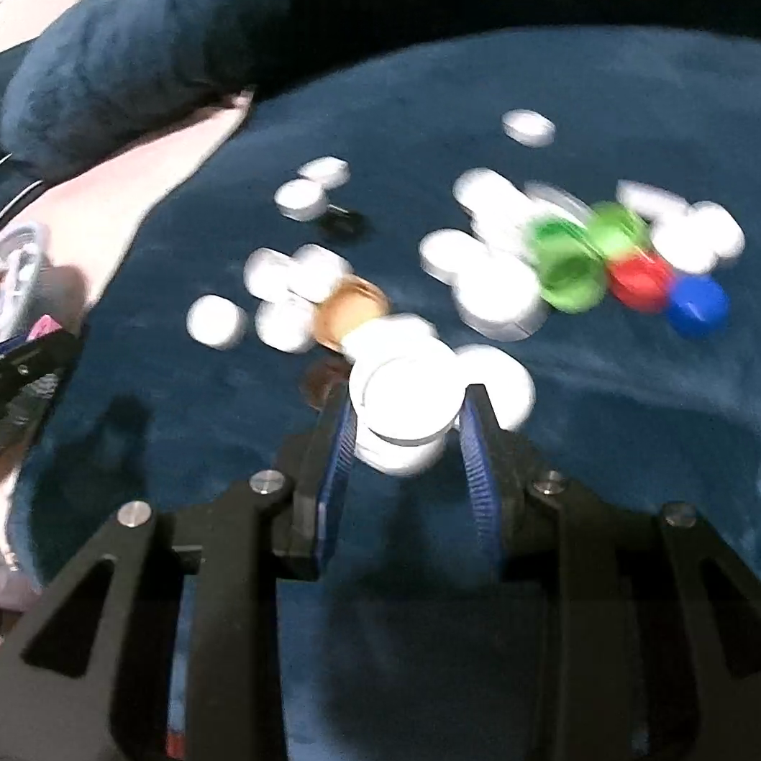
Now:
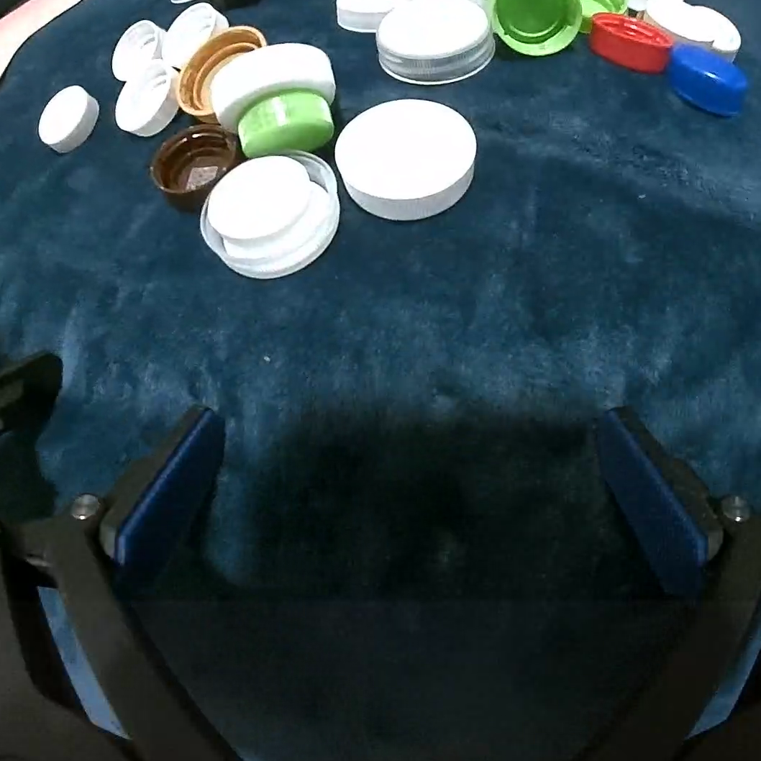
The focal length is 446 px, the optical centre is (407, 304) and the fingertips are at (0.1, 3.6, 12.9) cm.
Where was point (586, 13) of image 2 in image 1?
[608, 259]
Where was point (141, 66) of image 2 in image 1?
[277, 294]
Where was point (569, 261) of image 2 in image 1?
[590, 450]
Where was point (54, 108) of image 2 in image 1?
[201, 311]
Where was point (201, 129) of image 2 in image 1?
[336, 361]
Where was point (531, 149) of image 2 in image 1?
[566, 379]
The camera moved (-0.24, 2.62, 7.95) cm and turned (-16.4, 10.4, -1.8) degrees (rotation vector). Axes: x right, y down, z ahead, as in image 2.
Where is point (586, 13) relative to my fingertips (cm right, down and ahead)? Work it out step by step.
Same point in image 1: (608, 259)
Lens distortion: too large to triangulate
Depth ≈ 14.4 cm
Right of the camera ≈ 7.4 cm
Down from the camera ≈ -12.0 cm
Offset = (right, down, depth) - fingertips = (7.4, -12.0, 14.4) - (0.1, 3.6, 12.9) = (7.3, -15.6, 1.5) cm
Would the fingertips close on that exact spot? no
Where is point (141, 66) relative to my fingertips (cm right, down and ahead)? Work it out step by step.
Same point in image 1: (277, 294)
Lens distortion: too large to triangulate
Depth ≈ 15.6 cm
Right of the camera ≈ -12.3 cm
Down from the camera ≈ -10.9 cm
Offset = (right, down, depth) - fingertips = (-12.3, -10.9, 15.6) - (0.1, 3.6, 12.9) = (-12.4, -14.5, 2.7) cm
Would the fingertips close on that exact spot? no
